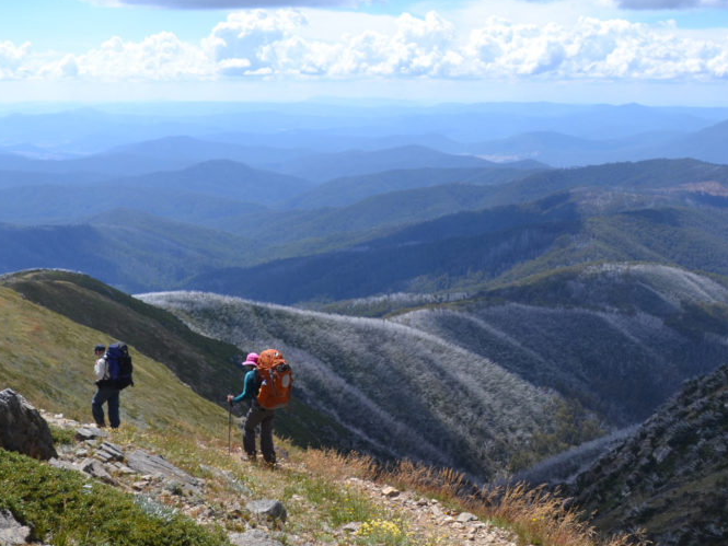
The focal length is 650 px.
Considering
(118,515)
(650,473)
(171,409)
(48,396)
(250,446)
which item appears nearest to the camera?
(118,515)

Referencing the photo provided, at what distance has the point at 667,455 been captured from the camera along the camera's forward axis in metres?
80.2

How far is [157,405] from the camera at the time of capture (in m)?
40.8

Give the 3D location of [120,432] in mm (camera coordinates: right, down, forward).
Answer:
(-6422, 4234, 16433)

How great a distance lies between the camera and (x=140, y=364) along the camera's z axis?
5383 cm

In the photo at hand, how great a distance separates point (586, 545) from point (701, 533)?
53210 mm

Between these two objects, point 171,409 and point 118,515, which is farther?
point 171,409

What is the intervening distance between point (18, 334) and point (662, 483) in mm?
67235

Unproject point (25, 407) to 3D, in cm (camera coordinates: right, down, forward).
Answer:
(-652, 261, 1175)

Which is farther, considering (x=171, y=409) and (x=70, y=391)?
(x=171, y=409)

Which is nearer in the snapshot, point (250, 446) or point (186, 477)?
point (186, 477)

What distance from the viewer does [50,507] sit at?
8.38 meters

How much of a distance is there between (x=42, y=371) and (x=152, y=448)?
2299 cm

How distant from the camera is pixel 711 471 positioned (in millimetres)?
70552

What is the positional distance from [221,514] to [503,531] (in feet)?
17.2

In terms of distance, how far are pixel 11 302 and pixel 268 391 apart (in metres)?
41.0

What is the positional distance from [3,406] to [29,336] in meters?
33.1

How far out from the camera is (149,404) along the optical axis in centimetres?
3946

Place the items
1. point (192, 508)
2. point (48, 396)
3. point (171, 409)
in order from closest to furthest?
point (192, 508), point (48, 396), point (171, 409)

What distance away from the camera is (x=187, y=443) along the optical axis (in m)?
18.3

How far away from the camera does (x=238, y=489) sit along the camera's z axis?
13318 mm

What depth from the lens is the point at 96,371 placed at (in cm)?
2018

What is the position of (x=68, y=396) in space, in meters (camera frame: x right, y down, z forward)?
(-15.58, 6.55, 32.44)
